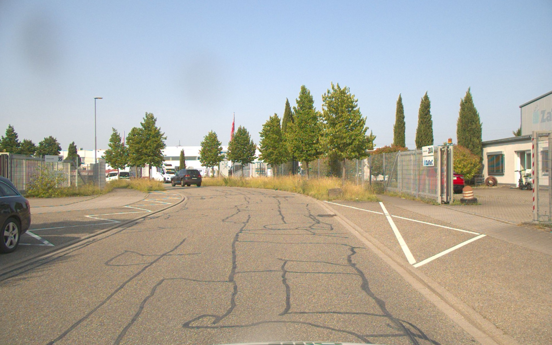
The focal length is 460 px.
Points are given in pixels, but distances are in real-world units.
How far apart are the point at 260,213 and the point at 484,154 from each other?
928 inches

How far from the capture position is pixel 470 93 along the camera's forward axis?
33524 mm

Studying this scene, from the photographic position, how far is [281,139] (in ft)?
127

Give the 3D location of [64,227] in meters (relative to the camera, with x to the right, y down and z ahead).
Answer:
(-5.83, 1.48, 12.55)

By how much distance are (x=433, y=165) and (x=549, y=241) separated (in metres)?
9.31

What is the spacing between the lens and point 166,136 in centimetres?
3683

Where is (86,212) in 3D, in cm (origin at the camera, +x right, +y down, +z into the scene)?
(-695, 145, 1663)

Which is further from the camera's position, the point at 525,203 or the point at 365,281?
the point at 525,203

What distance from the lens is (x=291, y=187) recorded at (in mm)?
30841

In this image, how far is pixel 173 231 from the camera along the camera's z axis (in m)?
11.7

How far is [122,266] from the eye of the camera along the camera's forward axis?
295 inches

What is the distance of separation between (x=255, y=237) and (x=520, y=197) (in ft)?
48.0

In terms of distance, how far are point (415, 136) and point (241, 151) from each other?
16.1 meters

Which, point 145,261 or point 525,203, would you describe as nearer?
point 145,261

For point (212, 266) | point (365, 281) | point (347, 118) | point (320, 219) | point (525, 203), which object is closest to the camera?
point (365, 281)

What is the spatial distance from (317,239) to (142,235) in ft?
13.8

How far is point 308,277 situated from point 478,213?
915 cm

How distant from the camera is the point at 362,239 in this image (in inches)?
404

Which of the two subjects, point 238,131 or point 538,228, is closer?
point 538,228

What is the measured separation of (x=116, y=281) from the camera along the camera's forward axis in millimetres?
6472

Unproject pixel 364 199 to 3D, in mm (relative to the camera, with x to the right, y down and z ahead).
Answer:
(3719, 1245, 20475)

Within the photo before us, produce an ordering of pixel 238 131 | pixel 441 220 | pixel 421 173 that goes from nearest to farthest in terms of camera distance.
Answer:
pixel 441 220 → pixel 421 173 → pixel 238 131

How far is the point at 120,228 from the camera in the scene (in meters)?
12.9
